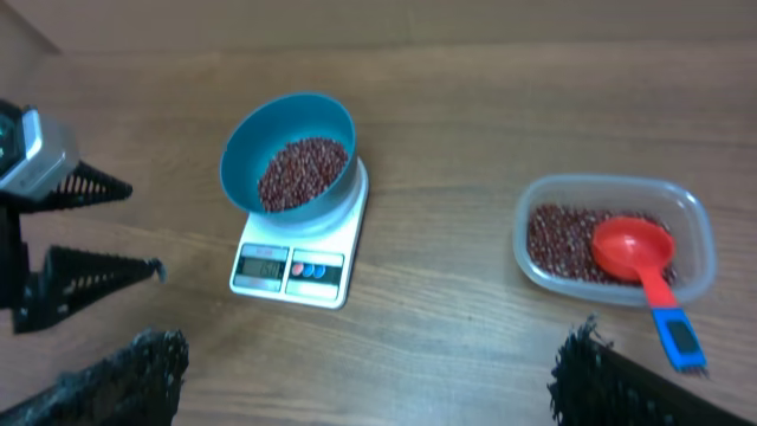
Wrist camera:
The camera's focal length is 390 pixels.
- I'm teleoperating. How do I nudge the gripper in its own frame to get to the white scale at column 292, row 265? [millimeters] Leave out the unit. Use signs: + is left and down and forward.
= (+103, +183, +326)
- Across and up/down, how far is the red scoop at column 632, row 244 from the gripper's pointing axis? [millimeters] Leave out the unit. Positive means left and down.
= (-246, +110)
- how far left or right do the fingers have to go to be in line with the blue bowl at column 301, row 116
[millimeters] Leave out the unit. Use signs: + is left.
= +100
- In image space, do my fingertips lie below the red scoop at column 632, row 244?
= yes
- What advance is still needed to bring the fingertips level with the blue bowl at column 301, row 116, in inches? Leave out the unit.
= 17.1
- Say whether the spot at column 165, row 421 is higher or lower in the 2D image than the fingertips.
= lower
